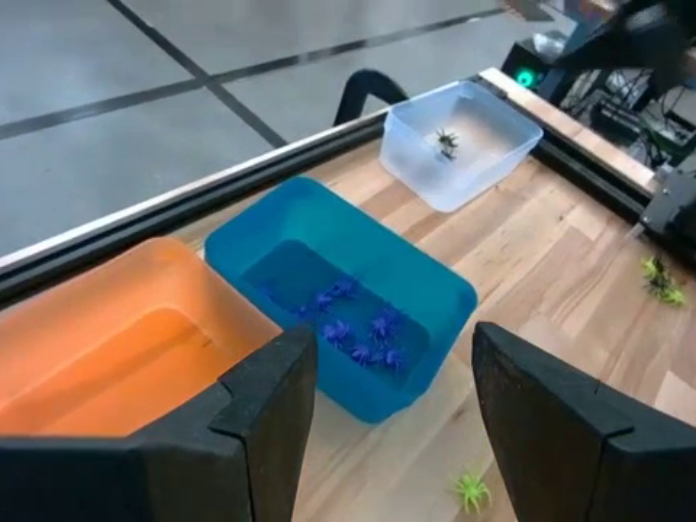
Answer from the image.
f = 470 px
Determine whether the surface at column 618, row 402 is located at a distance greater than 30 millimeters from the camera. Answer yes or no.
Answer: yes
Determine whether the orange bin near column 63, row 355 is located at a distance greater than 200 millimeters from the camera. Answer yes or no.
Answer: yes
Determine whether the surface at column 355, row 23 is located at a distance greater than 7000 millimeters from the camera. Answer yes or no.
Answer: no
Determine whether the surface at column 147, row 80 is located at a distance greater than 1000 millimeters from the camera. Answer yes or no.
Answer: yes
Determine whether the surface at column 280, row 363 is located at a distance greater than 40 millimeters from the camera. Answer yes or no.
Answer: yes
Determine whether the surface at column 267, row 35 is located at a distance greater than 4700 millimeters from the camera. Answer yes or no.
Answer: no
